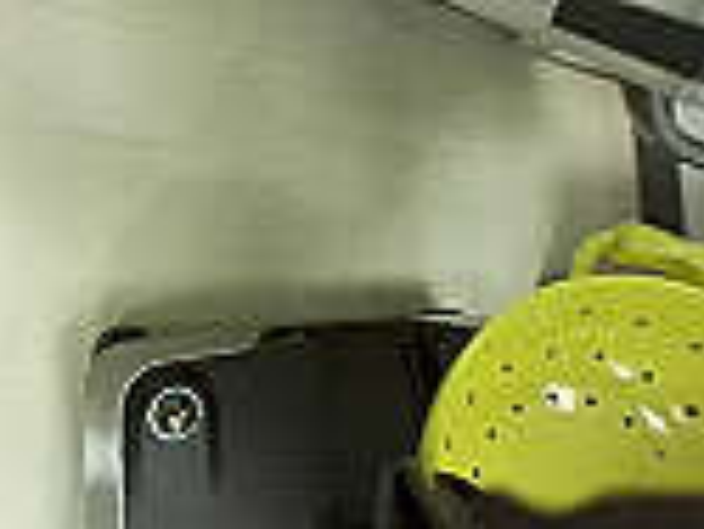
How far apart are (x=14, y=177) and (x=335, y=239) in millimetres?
532

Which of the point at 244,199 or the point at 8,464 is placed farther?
the point at 244,199

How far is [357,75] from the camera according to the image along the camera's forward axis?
1041mm

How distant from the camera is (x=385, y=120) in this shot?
1068 mm

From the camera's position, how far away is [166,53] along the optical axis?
0.846 meters

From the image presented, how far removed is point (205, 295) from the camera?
2.744 feet

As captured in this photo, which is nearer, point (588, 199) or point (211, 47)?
point (211, 47)

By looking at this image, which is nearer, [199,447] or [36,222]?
[199,447]

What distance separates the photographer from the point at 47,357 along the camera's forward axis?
713mm

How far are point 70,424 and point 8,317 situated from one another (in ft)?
0.577

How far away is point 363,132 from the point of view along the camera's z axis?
3.392 ft

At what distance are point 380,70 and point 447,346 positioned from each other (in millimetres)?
629

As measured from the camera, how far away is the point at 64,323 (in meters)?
0.727

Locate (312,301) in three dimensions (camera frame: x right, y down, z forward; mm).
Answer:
(-73, 67, 937)

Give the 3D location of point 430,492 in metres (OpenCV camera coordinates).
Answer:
(0.020, 0.059, 0.134)

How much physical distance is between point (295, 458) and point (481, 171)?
84.0 centimetres

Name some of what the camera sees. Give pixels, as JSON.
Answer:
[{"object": "perforated yellow bowl", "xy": [622, 402]}]

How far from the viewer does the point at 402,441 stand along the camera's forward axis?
691mm
